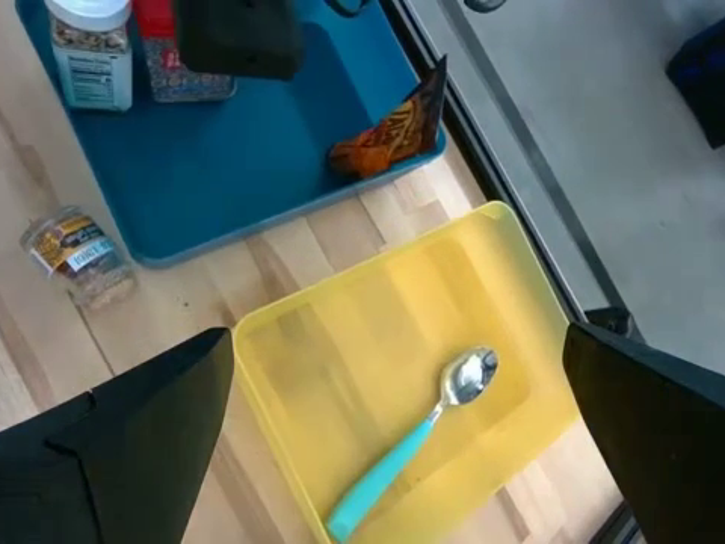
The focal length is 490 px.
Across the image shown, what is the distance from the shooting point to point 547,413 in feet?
1.468

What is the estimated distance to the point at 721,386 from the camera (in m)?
0.078

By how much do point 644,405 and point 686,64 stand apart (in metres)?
2.617

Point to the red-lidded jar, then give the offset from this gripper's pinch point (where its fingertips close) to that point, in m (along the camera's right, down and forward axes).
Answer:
(163, 53), offset (-0.141, -0.161, 0.211)

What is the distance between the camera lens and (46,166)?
0.331 metres

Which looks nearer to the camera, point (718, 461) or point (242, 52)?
point (718, 461)

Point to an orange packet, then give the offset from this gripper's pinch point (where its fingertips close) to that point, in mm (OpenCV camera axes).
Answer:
[390, 138], offset (9, -115, 250)

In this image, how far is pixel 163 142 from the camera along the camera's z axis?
36.7cm

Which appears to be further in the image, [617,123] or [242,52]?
[617,123]

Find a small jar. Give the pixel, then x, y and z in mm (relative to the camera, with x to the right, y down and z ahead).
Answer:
(73, 244), at (-172, -17, 291)

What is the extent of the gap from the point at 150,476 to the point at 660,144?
2496 mm

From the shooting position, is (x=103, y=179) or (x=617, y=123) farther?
(x=617, y=123)

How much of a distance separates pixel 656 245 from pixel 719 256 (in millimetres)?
402

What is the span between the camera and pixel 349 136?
17.25 inches

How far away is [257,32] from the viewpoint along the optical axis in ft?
0.784

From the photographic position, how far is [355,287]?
0.407m

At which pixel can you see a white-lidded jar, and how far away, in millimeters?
(88, 53), 291 millimeters

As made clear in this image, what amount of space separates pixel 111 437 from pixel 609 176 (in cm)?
215.3

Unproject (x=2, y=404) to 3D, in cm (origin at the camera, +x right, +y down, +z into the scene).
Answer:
(-21.4, 7.9, 29.1)

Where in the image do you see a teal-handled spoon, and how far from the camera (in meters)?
[402, 454], 0.377 meters

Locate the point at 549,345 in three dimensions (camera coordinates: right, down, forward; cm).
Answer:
(17.1, 6.7, 44.9)

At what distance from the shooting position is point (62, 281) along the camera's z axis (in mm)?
306
